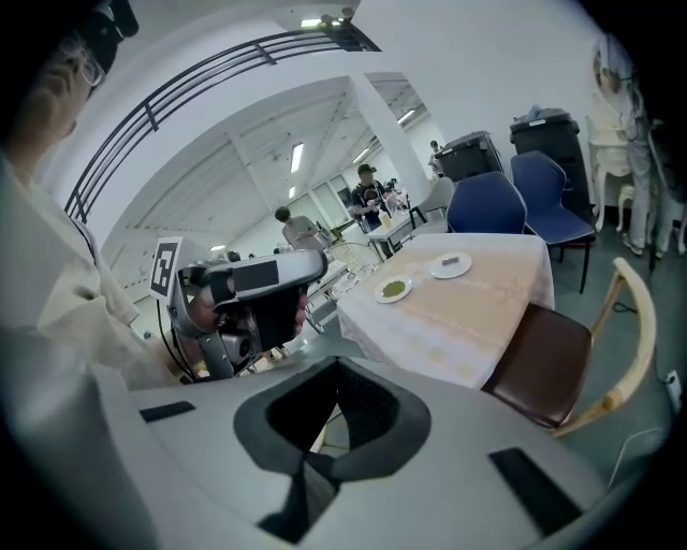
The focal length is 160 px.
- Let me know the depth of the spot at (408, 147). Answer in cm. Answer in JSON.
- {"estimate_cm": 152.7}
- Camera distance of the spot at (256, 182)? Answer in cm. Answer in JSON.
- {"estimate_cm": 278.7}
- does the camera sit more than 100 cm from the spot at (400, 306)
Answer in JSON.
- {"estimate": false}
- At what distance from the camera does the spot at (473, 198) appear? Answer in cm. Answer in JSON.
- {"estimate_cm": 68.1}
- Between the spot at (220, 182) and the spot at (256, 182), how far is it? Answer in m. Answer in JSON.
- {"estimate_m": 0.777}
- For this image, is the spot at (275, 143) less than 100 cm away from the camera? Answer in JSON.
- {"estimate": false}
